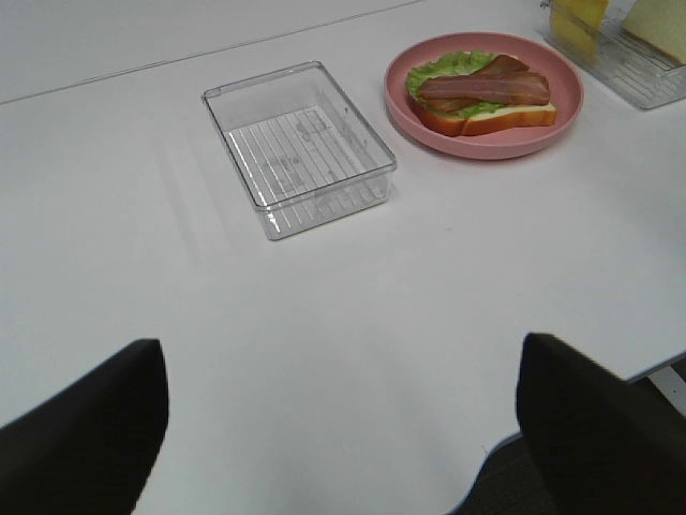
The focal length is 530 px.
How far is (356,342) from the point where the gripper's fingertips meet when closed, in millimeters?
290

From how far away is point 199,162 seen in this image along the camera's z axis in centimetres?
55.1

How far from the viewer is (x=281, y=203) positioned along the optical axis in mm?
440

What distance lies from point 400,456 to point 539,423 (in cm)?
26.1

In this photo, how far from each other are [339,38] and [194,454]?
548 millimetres

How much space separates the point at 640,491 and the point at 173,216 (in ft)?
1.553

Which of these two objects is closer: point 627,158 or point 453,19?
point 627,158

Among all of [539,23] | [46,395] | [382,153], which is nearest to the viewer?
[46,395]

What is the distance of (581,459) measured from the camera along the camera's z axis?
0.095m

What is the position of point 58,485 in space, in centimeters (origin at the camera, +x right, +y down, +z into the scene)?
(-4.1, 3.6, 7.6)

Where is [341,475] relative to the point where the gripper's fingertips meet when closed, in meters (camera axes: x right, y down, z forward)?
(0.000, 0.124, 0.222)

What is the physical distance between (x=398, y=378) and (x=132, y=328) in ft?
0.695

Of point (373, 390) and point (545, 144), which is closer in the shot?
point (373, 390)

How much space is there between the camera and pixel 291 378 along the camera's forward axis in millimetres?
389

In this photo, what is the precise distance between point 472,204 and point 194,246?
0.851 ft

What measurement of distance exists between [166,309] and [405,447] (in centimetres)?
21.7

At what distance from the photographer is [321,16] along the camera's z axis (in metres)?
0.747

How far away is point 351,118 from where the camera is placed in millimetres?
529

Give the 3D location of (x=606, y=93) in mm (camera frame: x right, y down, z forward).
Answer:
(300, -159, 606)

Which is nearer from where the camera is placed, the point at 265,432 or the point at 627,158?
the point at 265,432

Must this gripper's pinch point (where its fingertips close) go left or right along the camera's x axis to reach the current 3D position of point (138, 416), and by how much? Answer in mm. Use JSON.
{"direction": "left", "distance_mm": 40}

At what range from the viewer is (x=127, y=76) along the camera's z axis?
0.663 meters

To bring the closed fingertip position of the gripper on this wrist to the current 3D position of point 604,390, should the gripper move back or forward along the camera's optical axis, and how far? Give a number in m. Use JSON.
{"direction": "back", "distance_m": 0.029}

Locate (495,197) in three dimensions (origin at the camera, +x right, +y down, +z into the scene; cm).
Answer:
(14.7, -3.5, 50.3)

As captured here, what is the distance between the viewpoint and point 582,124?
0.571 m

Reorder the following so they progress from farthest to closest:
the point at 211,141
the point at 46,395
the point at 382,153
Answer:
the point at 211,141 > the point at 382,153 > the point at 46,395

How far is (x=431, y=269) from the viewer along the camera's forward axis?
44.9cm
